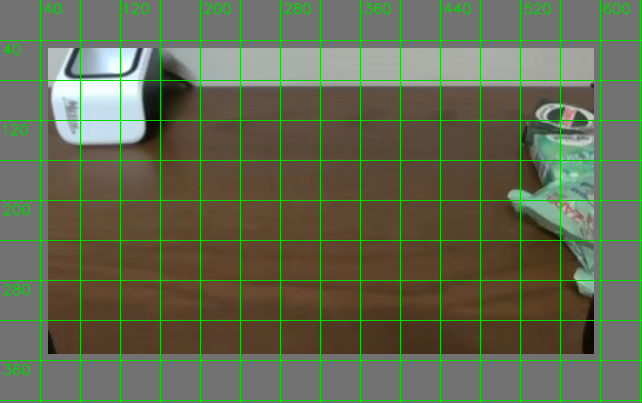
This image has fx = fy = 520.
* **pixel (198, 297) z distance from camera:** 34 cm.
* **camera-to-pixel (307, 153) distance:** 49 cm.
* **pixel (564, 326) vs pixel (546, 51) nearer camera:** Pixel (564, 326).
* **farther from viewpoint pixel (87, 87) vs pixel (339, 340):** Pixel (87, 87).
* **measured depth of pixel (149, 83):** 51 cm.
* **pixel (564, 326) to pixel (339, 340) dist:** 13 cm.
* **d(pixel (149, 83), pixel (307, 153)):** 18 cm.
